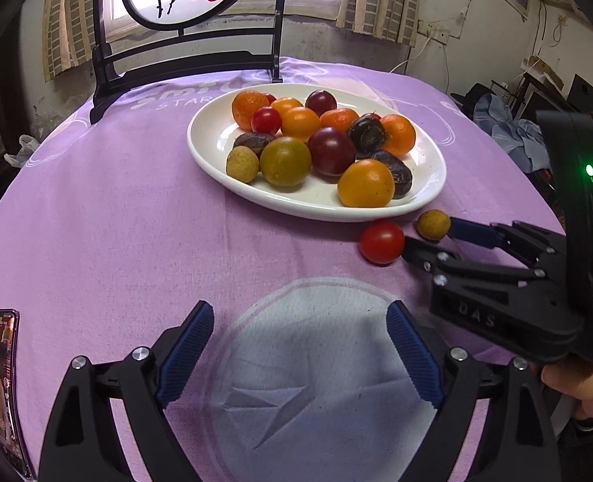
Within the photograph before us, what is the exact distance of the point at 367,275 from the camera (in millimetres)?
155

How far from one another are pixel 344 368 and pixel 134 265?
0.150 metres

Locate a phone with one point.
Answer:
(3, 390)

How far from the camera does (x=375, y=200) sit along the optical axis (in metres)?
0.156

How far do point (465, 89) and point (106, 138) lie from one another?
153.5 centimetres

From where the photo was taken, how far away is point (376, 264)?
160 millimetres

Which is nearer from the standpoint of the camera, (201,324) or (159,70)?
(201,324)

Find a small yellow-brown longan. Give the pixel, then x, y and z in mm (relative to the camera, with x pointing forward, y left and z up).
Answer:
[433, 224], at (165, -105, 13)

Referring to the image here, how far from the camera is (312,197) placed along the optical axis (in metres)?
0.183

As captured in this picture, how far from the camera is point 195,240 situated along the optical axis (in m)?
0.157

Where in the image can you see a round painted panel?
(177, 3)

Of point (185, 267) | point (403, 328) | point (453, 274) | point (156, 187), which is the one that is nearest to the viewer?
point (403, 328)

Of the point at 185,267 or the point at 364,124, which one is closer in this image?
the point at 185,267

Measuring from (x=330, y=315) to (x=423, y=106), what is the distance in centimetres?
42.7

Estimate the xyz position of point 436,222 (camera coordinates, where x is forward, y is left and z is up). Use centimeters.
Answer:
(16.4, -10.7, 1.4)

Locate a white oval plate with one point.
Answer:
(208, 154)

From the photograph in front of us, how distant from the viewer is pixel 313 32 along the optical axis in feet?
2.391

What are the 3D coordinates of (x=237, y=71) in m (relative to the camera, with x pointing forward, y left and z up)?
(0.378, 0.115, 0.328)

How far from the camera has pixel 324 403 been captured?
0.348 feet

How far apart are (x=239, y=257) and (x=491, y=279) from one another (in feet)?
0.495

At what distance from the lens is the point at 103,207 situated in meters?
0.166

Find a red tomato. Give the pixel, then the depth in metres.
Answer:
(381,242), 0.148 metres
